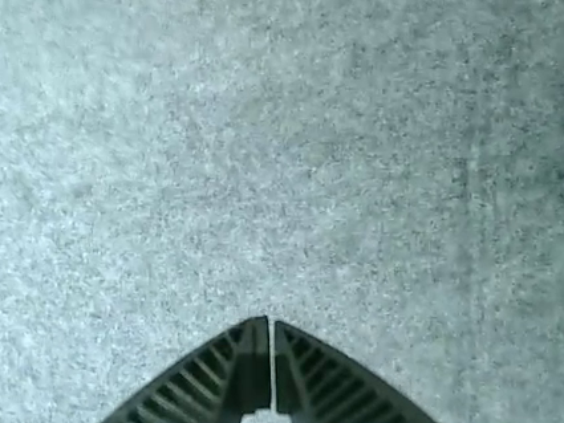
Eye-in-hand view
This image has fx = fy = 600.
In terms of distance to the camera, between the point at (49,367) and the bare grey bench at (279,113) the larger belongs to the point at (49,367).
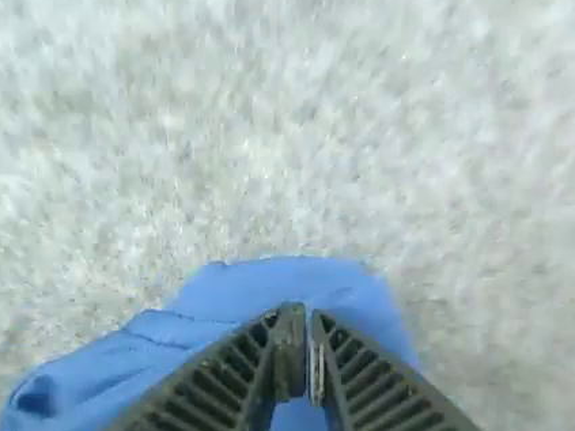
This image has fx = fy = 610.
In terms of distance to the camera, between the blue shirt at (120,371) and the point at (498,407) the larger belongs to the point at (498,407).
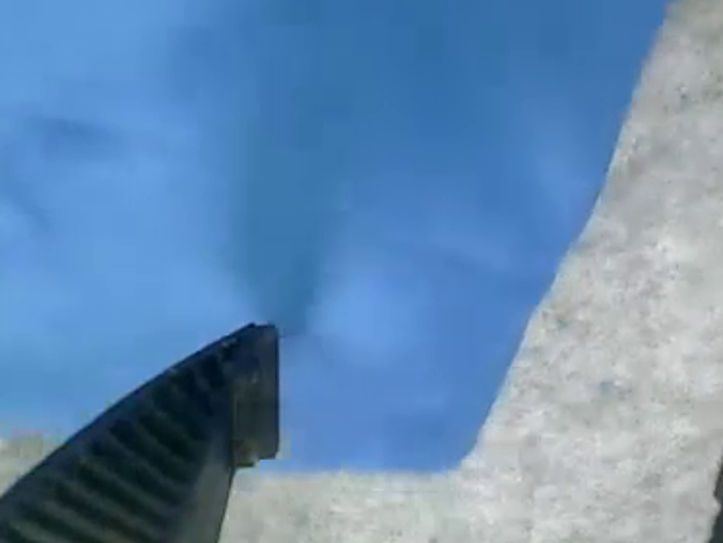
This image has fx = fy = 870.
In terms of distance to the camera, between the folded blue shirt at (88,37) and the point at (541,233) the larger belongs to the point at (541,233).
